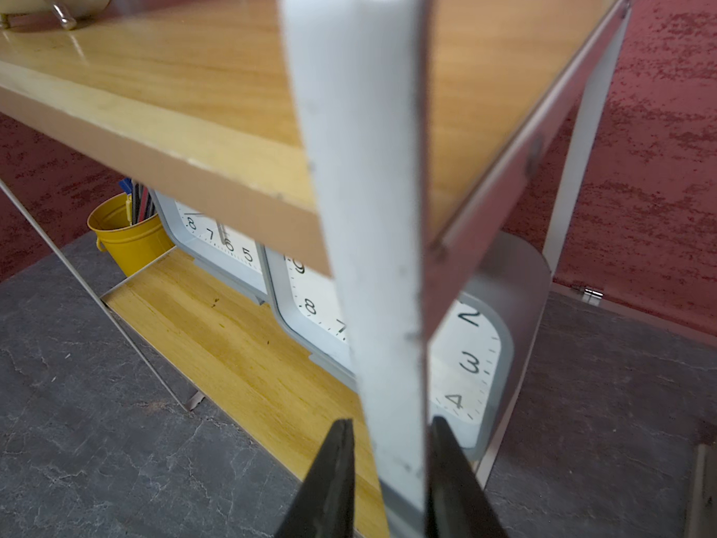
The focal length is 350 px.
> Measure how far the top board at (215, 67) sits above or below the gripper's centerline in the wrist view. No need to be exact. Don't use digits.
Eight centimetres up.
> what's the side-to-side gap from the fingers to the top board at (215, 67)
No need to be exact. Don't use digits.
Five centimetres left.
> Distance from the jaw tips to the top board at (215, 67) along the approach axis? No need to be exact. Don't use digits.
Four centimetres.
